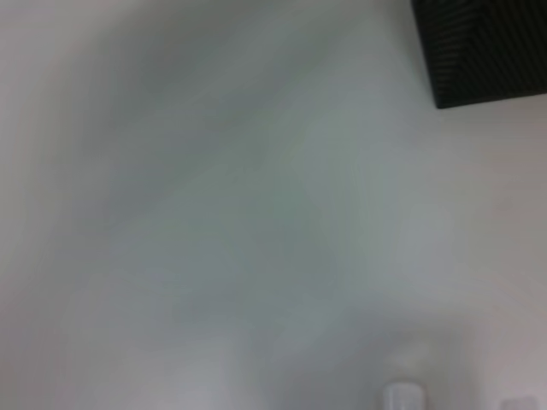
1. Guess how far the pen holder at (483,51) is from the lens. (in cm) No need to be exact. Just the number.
19
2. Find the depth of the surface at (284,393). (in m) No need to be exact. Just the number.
0.20
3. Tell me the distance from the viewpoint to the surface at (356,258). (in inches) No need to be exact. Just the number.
8
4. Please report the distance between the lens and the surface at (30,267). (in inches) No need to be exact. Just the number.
9
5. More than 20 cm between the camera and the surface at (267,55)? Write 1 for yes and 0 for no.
1
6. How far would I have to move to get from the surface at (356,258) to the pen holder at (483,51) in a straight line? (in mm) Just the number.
91
